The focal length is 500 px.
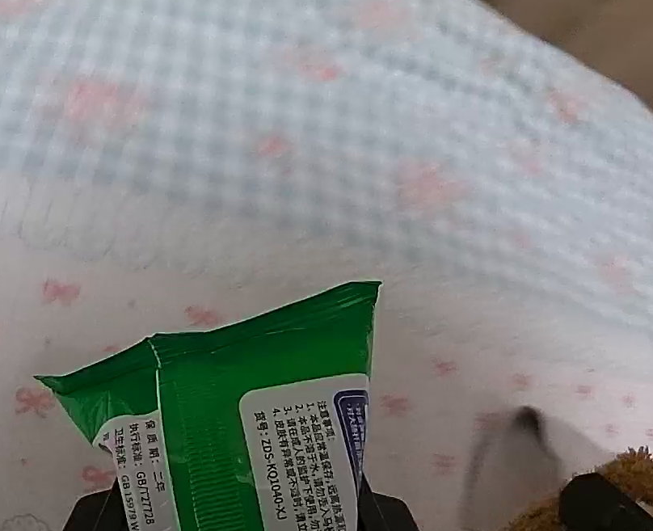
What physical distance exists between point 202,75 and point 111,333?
0.160m

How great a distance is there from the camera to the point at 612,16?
51.7cm

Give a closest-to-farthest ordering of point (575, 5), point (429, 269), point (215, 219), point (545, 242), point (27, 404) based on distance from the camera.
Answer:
point (27, 404) → point (215, 219) → point (429, 269) → point (545, 242) → point (575, 5)

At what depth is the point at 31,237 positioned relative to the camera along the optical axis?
18.0 centimetres

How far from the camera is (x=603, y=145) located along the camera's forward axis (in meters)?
0.431

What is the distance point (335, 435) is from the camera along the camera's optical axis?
0.305 ft

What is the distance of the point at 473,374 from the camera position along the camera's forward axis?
249mm

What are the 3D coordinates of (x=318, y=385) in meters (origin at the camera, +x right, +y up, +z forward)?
(-0.001, -0.024, 0.098)

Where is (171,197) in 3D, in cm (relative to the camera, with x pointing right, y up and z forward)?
(-6.8, 3.1, 21.4)

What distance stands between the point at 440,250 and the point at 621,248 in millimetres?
231

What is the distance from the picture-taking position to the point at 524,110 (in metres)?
0.389

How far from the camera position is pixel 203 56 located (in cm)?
27.6

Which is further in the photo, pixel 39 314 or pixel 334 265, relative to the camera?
pixel 334 265

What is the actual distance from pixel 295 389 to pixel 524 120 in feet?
1.196

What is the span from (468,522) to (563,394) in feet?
0.365

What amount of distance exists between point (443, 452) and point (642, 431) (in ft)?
0.673

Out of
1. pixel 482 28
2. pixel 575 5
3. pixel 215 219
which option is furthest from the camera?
pixel 575 5

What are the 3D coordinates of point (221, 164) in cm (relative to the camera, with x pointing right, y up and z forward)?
(-5.0, 5.0, 23.4)

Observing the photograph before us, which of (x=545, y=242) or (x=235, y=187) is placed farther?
(x=545, y=242)

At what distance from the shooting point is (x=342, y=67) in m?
0.316

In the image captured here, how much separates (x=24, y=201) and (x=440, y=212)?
0.721ft

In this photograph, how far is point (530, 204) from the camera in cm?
33.9

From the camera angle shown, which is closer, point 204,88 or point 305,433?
point 305,433
